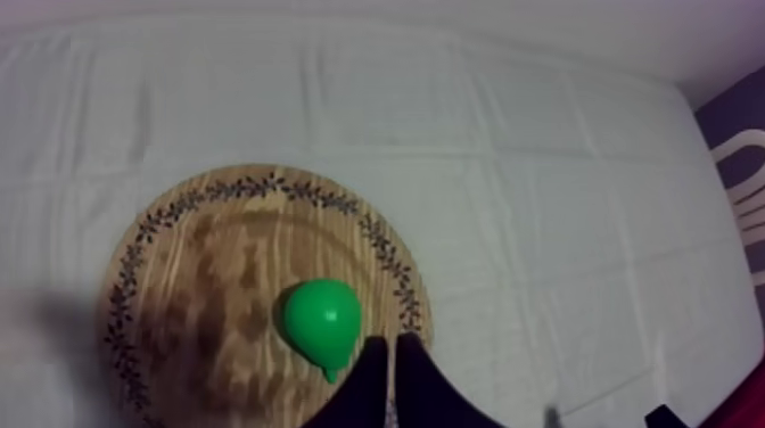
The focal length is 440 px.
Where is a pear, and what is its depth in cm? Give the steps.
Position in the image: (321, 321)
Edges: (291, 289), (354, 348)
Span in pixels = √((354 - 291)² + (348 - 289)²) = 86 px
Physical span ≈ 8.3 cm
Distance from the camera = focal length × physical span / span in pixels = 440 × 8.3 / 86 = 42.5 cm
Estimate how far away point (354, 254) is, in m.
0.472
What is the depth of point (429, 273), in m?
0.500
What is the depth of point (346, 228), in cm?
48.0
